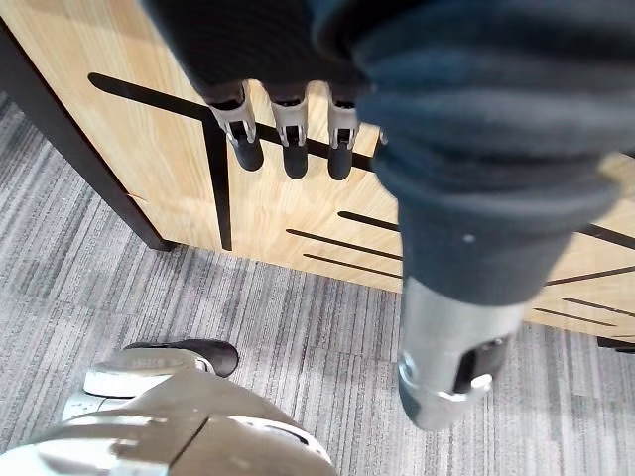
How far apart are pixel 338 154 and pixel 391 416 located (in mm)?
709

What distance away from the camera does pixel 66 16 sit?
14.9cm

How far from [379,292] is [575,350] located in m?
0.639

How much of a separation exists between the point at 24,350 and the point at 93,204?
29.4 centimetres

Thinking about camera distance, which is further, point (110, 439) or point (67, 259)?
point (67, 259)

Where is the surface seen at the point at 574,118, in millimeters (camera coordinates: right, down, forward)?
(38, -20, 46)

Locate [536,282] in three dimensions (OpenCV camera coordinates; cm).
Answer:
(4.7, 0.8, 6.7)

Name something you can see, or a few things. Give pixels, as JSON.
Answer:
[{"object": "produce stand", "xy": [119, 119]}]

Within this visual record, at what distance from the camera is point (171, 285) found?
63.4 centimetres

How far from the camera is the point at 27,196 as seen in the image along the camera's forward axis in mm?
590

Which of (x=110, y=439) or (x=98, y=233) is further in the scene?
(x=98, y=233)

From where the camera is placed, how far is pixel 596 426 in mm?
856

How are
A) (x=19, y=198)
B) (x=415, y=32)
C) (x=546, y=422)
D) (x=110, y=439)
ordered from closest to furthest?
(x=415, y=32) → (x=110, y=439) → (x=19, y=198) → (x=546, y=422)

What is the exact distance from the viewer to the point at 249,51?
0.225 feet

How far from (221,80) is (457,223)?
0.071 meters

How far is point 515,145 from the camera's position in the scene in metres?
0.049

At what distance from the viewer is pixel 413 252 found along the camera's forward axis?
0.242ft

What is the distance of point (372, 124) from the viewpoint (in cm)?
6.6
